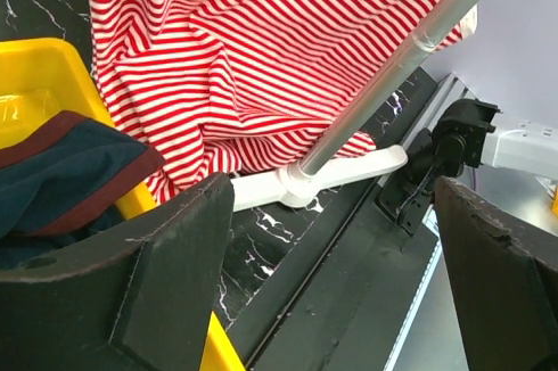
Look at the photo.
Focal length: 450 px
Q1. Tell me if the yellow bin located at (34,79) is on the right or left side of the gripper as shown in the photo.
A1. left

Q2. If the red garment located at (289,15) stays put, which way does the navy cloth located at (47,189) go to reach it, right or left?
A2. right

Q3. Relative to the navy cloth located at (47,189), is the yellow bin located at (34,79) up or down in the image?
A3. up

